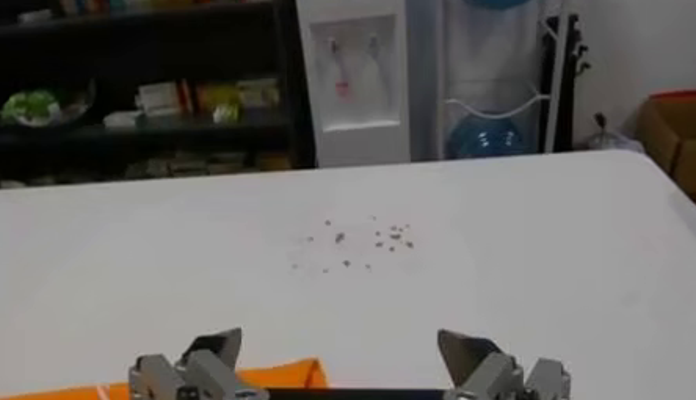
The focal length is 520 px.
Work out how far the spot at (259, 22) is from the camera's viewpoint. (Unit: centimeters) Digits only.
182

What's the length of the vector from the spot at (533, 72) to the spot at (10, 212) (centimeters)? Digits only.
172

I want to know how far the spot at (190, 182) is from the spot at (322, 40). (Unit: centimeters) Digits only.
97

camera to the spot at (444, 71) distance pls
(Unit: centimeters) Digits only.
173

In this picture, how far from the camera is the spot at (10, 212) (centimeters)? Digits only.
62

